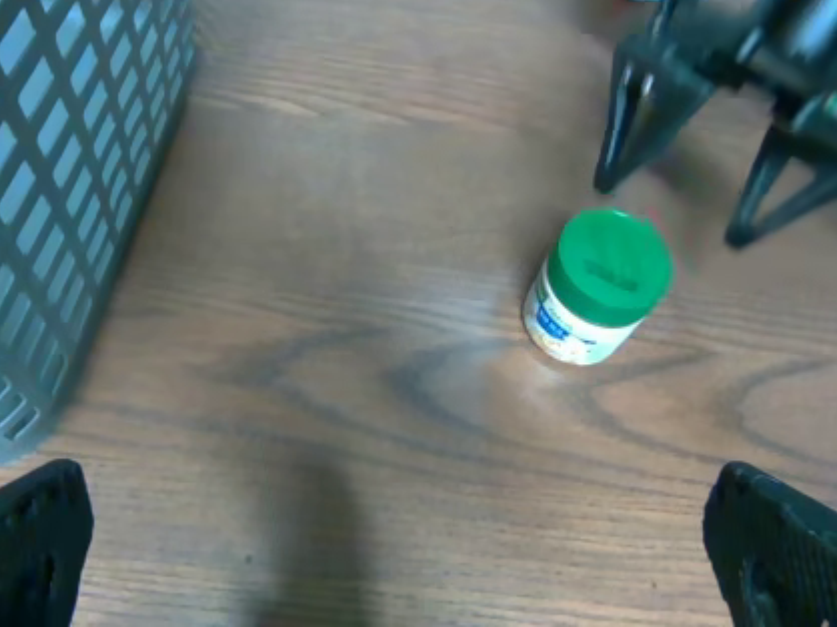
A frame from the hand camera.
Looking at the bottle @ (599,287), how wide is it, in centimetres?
approx. 6.1 centimetres
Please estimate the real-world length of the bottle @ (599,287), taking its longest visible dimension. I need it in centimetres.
approx. 10.4 centimetres
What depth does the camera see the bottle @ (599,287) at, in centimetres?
approx. 34.5 centimetres
